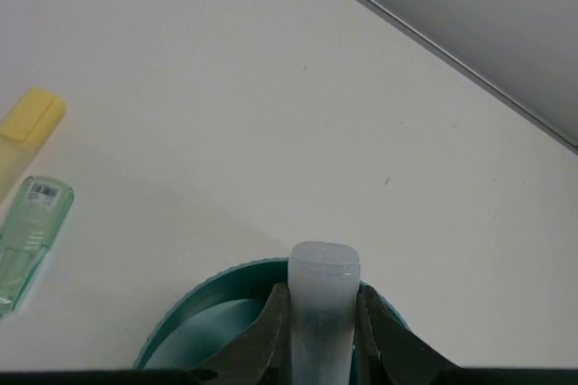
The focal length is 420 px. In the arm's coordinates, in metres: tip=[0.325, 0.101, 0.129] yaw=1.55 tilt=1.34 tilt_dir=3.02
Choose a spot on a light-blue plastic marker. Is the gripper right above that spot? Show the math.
Light-blue plastic marker: pixel (325, 268)
Going straight down, the gripper lands at: (326, 297)
Error right in the picture ≈ -0.007 m
Error up in the picture ≈ 0.004 m
Picture right, in the arm's axes = (cos(yaw), sin(yaw)) = (cos(1.55), sin(1.55)) = (0.021, 1.000)
Picture up, in the arm's axes = (-sin(yaw), cos(yaw)) = (-1.000, 0.021)
Move = error right * picture right + error up * picture up = -0.007 * (0.021, 1.000) + 0.004 * (-1.000, 0.021) = (-0.004, -0.007) m
Target = tip + move = (0.325, 0.101) + (-0.004, -0.007) = (0.321, 0.094) m
Length of the move = sqrt((-0.004)^2 + (-0.007)^2) = 0.008 m
Lined up (within 0.02 m)? 0.008 < 0.02, so yes
